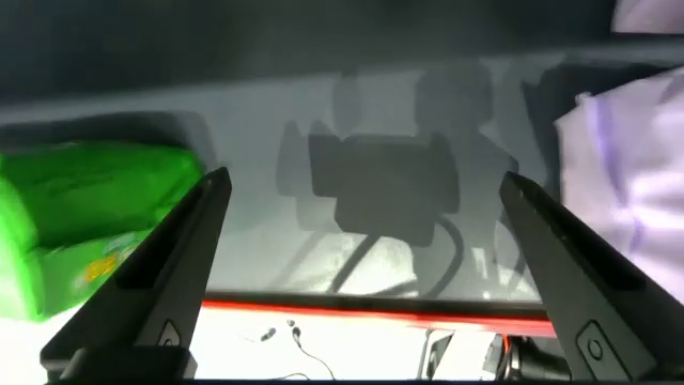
Q: How far does the camera sit from the green pack at (92, 235)?
A: About 148mm
Q: How far into the scene is the spot at pixel (320, 58), counting from the camera?
A: About 208mm
Q: Camera-wise, the spot at pixel (50, 280) or the spot at pixel (418, 173), which is closer?
A: The spot at pixel (50, 280)
Q: From the green pack at (92, 235), how far is the spot at pixel (320, 58)?
A: About 148mm
Q: How far is the spot at pixel (77, 129) from where the picture was taken?
A: About 250mm
Q: Tell me the distance between the camera and the spot at pixel (503, 28).
A: About 187mm
